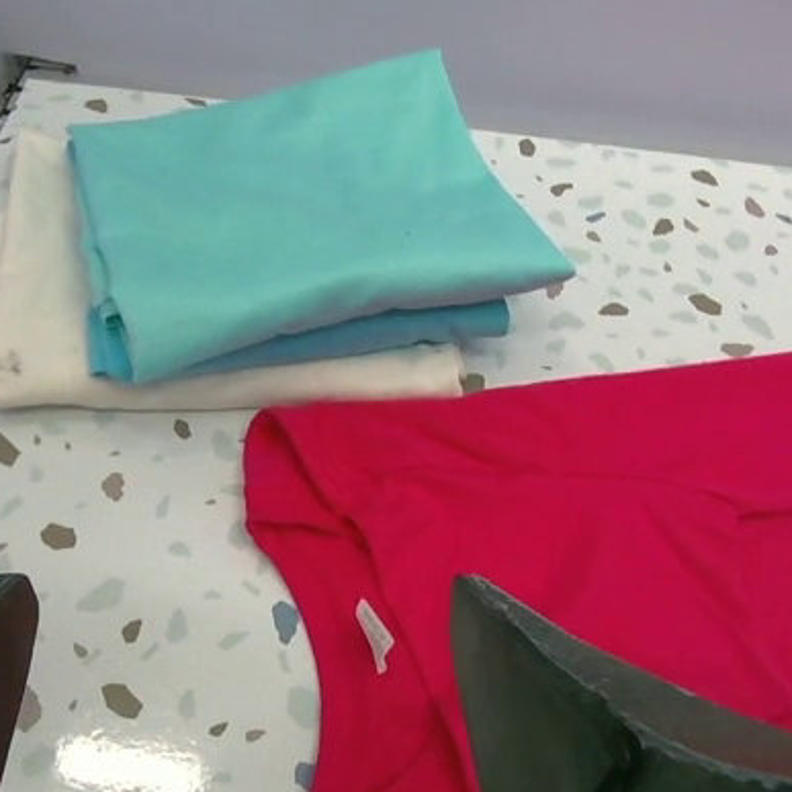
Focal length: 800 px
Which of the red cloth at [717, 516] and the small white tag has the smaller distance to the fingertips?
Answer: The small white tag is closer.
